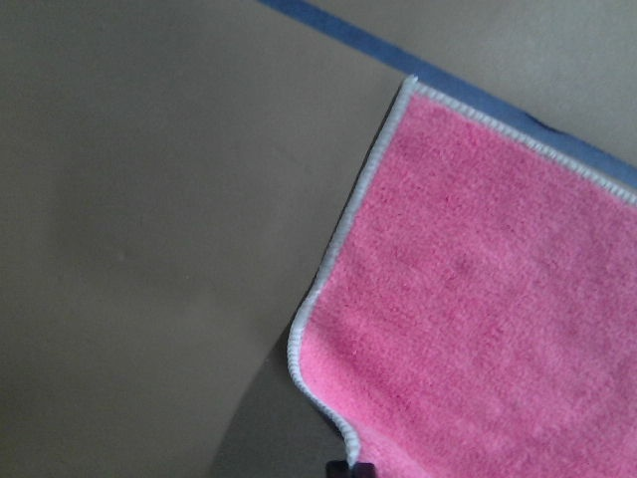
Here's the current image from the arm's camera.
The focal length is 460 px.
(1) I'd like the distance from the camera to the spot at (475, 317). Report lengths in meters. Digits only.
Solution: 0.231
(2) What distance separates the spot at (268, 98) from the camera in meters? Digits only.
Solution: 0.224
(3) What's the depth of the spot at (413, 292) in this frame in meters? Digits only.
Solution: 0.229
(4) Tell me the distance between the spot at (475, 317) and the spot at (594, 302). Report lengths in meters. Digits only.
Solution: 0.065
